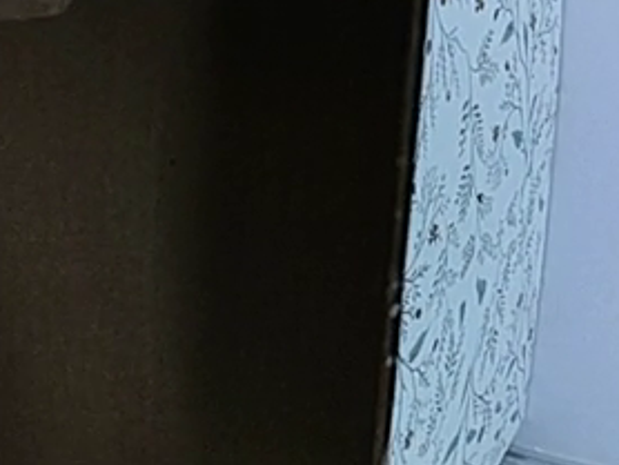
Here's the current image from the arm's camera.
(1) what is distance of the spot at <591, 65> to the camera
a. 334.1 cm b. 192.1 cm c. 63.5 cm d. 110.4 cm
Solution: c.
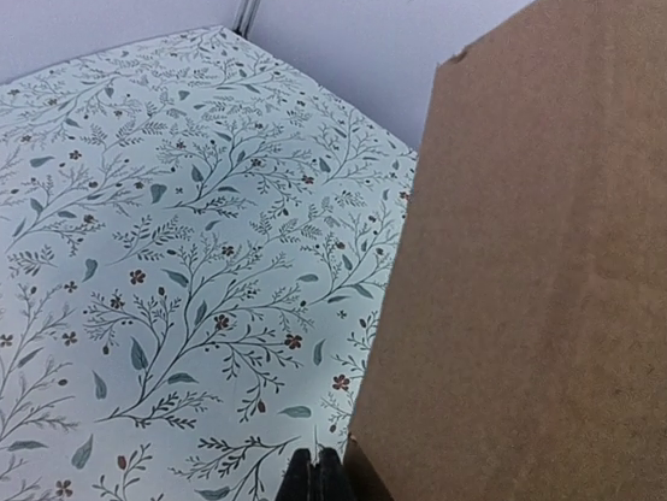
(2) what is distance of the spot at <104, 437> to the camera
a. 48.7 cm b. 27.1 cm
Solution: b.
